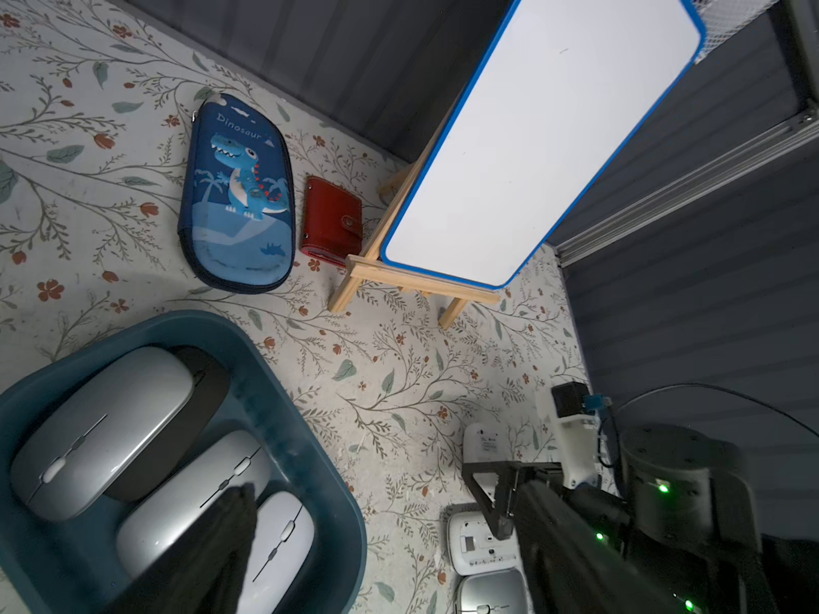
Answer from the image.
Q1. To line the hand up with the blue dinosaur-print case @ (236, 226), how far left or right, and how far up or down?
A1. Left 0.143 metres / up 0.000 metres

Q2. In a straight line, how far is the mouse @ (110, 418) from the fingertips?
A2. Around 0.218 metres

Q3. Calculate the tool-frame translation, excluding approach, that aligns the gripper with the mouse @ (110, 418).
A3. Left 0.175 metres / down 0.073 metres

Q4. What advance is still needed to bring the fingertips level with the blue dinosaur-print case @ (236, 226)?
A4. Around 0.275 metres

